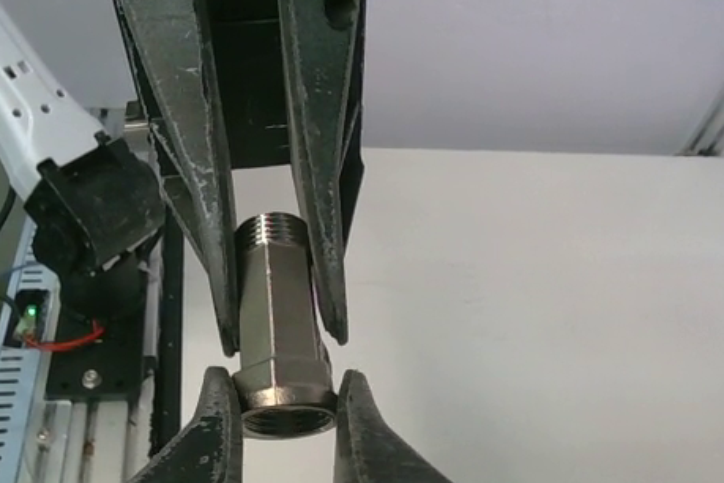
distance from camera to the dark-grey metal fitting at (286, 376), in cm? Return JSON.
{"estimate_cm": 13.6}
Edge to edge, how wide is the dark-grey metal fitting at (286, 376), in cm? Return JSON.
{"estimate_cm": 1.9}
